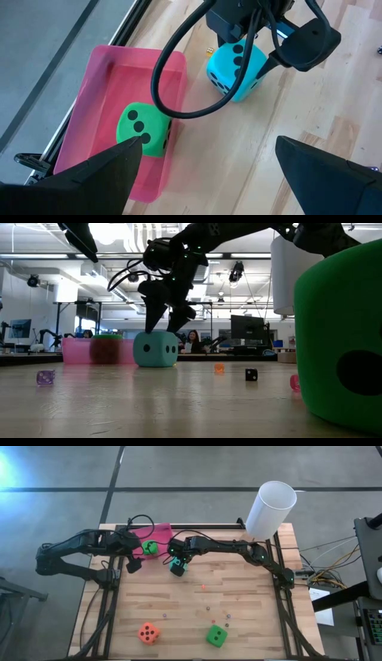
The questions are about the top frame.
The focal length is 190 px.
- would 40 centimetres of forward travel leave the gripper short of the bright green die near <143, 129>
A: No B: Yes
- A
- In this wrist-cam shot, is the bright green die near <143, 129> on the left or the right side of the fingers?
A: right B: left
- B
